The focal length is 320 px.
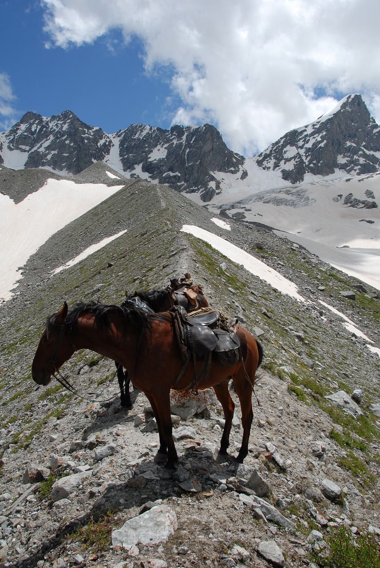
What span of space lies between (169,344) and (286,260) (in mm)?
32758

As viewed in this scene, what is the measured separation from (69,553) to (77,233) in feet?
126

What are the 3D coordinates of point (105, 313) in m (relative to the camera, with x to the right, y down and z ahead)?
(-1.36, 0.47, 5.11)

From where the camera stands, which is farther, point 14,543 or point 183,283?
point 183,283

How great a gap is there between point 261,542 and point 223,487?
978 mm

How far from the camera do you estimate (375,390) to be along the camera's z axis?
1427 centimetres

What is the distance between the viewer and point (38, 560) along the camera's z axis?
387 centimetres

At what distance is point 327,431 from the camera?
27.4 feet

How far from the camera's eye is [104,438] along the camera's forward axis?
244 inches

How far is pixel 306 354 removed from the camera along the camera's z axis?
14359mm

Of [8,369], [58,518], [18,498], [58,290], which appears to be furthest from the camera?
[58,290]

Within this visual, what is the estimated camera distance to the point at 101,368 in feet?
32.9

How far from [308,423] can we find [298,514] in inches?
143

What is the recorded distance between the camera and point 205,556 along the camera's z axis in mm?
3762

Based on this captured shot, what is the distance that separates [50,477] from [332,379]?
11.1 meters

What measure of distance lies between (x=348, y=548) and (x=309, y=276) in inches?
1226

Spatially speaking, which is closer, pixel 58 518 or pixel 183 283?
pixel 58 518

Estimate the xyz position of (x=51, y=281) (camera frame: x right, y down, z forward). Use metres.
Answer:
(-11.82, -0.25, 27.12)

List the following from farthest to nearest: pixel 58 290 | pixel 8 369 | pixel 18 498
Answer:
pixel 58 290
pixel 8 369
pixel 18 498

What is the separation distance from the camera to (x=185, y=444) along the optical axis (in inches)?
235

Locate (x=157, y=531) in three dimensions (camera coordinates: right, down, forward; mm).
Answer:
(-408, 3094, 3980)

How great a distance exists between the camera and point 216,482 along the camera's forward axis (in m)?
5.14

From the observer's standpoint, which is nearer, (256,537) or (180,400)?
(256,537)
